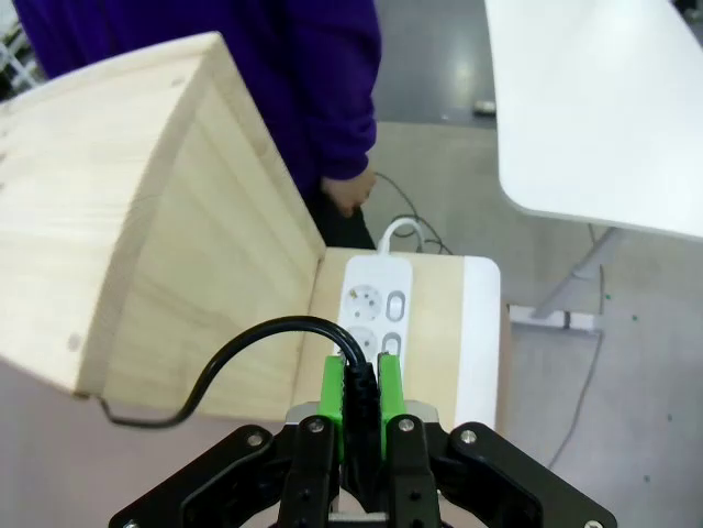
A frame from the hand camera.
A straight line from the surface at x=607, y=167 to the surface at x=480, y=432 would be 0.576m long.
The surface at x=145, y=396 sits 0.175m from the camera.
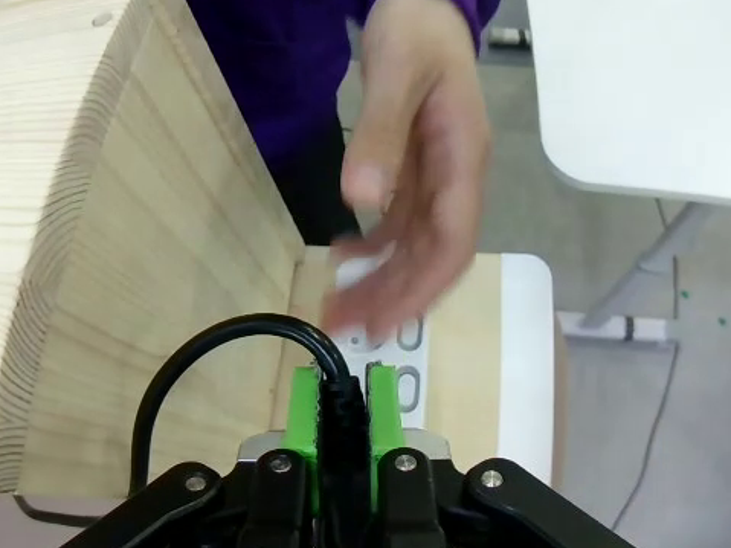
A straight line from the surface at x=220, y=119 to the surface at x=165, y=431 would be 0.151m long.
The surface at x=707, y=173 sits 0.506m from the camera.
